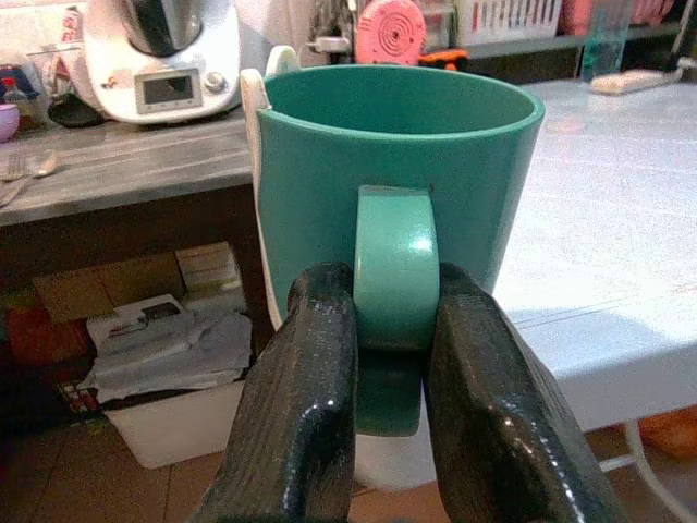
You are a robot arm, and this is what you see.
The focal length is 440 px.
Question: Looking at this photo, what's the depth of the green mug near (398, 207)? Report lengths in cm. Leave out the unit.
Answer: 8.9

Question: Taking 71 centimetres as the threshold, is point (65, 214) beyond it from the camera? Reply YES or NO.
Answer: NO

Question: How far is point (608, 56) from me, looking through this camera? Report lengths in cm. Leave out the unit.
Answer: 85.3

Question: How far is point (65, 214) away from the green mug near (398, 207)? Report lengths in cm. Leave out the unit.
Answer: 53.2

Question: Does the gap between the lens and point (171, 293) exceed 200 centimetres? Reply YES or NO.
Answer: NO

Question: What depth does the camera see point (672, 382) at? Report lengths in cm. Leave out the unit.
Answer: 19.8

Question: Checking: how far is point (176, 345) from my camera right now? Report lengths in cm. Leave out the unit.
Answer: 96.7

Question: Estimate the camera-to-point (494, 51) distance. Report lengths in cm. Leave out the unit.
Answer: 87.8

